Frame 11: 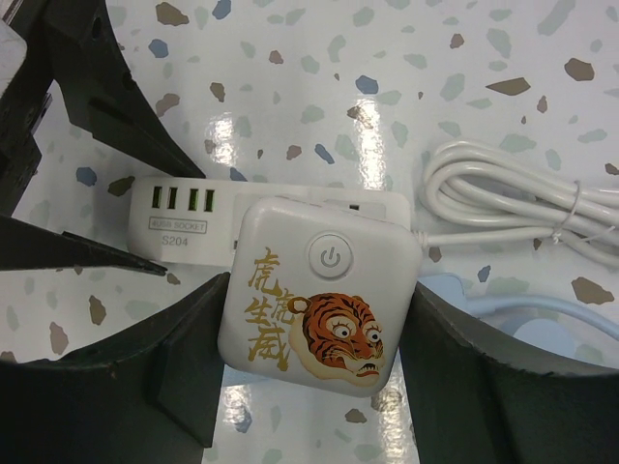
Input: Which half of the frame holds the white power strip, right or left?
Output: left
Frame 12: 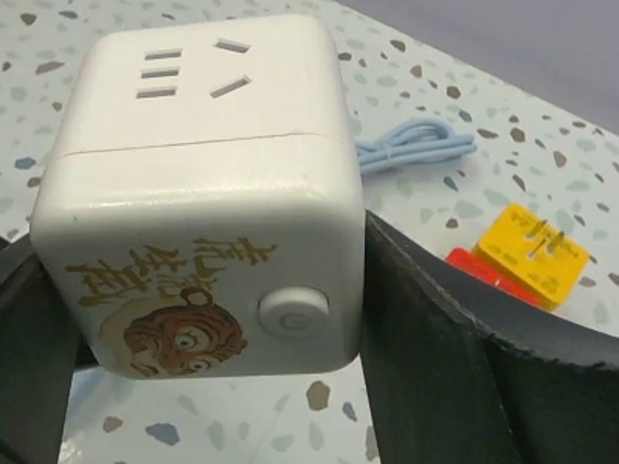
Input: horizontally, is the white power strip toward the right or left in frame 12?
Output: left
